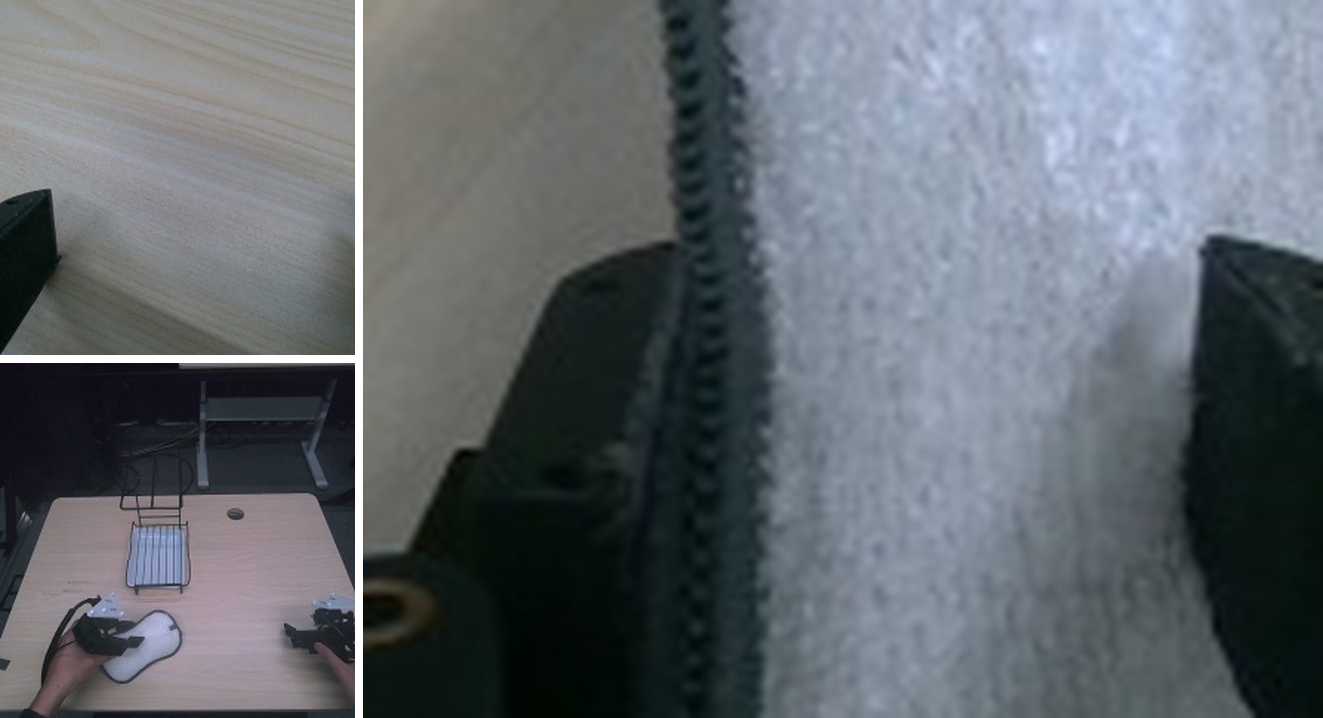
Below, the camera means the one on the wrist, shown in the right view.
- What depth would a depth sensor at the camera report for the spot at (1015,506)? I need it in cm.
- roughly 9.7 centimeters
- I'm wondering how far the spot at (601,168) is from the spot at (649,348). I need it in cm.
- roughly 7.2 centimeters
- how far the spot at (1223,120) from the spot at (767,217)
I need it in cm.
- roughly 5.3 centimeters
